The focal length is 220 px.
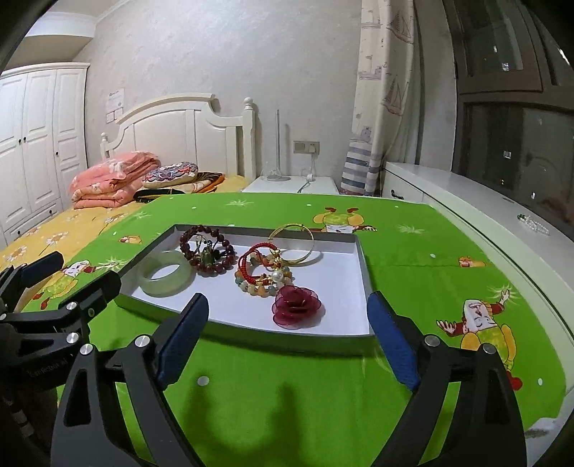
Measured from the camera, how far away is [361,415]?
11.7cm

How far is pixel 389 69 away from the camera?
65.4cm

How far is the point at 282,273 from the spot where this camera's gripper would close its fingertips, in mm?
120

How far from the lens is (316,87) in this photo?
1.213 m

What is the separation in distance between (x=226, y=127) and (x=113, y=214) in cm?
92.7

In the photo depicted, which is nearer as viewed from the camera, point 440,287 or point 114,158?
point 440,287

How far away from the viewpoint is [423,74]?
693 millimetres

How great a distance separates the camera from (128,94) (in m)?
1.264

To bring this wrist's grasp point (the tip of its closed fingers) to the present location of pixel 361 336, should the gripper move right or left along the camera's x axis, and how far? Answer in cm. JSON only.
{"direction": "right", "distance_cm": 5.5}

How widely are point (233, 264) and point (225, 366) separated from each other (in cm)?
15.0

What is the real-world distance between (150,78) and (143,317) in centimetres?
198.8

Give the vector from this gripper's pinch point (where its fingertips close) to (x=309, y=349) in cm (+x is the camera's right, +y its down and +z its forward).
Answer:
(1.6, 5.6, 3.7)

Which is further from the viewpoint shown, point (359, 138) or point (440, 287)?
point (359, 138)

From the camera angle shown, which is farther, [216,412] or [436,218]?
[436,218]

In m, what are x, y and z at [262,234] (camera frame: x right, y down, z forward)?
(-0.038, -0.004, 0.318)

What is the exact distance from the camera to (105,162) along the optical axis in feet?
3.697

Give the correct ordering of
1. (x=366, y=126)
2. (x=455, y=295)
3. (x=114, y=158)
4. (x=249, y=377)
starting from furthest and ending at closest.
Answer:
(x=114, y=158) → (x=366, y=126) → (x=455, y=295) → (x=249, y=377)

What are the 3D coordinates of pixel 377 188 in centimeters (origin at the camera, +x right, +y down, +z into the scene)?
(42.7, -23.4, 98.9)

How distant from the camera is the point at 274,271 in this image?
0.251 metres

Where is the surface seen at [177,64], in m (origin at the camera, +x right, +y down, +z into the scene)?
(-0.866, -1.342, 1.169)

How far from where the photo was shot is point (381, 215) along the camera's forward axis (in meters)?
0.446

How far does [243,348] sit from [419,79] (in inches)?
46.39

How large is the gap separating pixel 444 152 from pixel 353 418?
3.904ft

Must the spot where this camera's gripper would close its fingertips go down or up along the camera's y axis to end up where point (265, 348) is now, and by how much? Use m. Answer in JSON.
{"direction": "down", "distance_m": 0.061}

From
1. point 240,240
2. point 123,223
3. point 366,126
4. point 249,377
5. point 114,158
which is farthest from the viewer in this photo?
point 114,158

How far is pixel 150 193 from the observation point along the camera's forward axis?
109.4cm

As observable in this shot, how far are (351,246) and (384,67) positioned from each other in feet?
2.814
